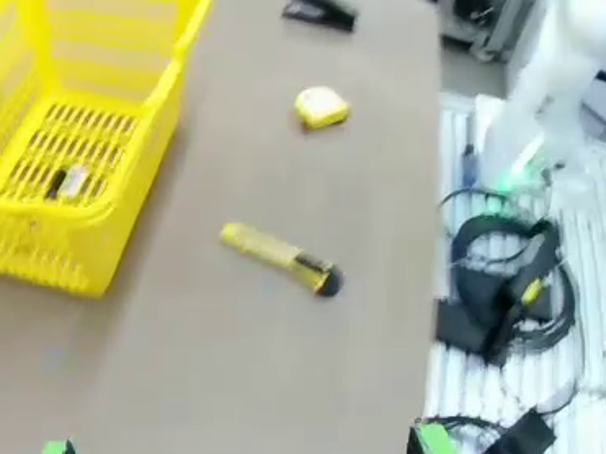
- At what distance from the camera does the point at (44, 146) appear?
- It's 27.1 inches away.
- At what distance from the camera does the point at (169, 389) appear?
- It's 21.4 inches away.
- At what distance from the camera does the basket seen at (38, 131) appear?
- It's 27.5 inches away.
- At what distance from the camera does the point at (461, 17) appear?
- It's 98.0 inches away.
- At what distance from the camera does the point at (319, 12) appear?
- It's 35.9 inches away.
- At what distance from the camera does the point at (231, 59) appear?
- It's 33.2 inches away.
